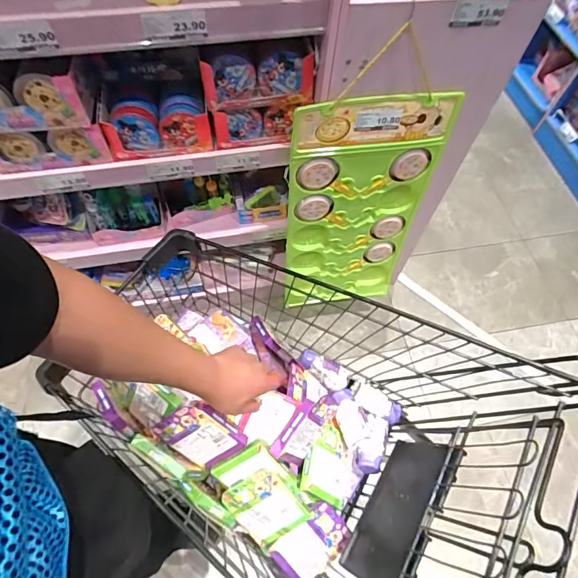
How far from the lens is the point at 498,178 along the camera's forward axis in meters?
1.605

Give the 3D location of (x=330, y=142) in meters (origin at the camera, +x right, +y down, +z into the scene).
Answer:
(0.079, -0.280, 0.780)

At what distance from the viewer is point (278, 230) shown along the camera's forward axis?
3.487ft

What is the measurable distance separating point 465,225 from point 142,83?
1195 millimetres

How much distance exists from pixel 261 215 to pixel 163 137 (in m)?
0.331

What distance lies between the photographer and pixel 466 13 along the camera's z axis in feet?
1.997

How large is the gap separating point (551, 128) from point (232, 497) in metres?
1.710

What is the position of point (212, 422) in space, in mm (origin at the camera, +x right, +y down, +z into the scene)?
(-116, 202, 616)

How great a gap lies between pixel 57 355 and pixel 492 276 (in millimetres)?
1399

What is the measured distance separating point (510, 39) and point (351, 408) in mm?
690

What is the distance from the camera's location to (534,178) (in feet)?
5.268

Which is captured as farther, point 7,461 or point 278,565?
point 278,565

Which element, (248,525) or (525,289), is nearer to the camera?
(248,525)

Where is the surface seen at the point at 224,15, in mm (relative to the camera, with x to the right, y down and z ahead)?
(-93, -394, 587)

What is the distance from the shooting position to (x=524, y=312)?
135.2 cm

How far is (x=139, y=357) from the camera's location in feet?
1.352

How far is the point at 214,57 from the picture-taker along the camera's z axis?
695mm

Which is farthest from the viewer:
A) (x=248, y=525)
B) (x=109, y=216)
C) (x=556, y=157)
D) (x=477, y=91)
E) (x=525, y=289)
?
(x=556, y=157)

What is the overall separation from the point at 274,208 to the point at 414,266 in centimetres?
62.6

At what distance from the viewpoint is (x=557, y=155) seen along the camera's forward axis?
5.168 ft

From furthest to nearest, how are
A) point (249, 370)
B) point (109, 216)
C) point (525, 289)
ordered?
point (525, 289) > point (109, 216) > point (249, 370)

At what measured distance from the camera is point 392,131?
30.64 inches

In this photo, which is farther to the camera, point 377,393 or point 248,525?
point 377,393
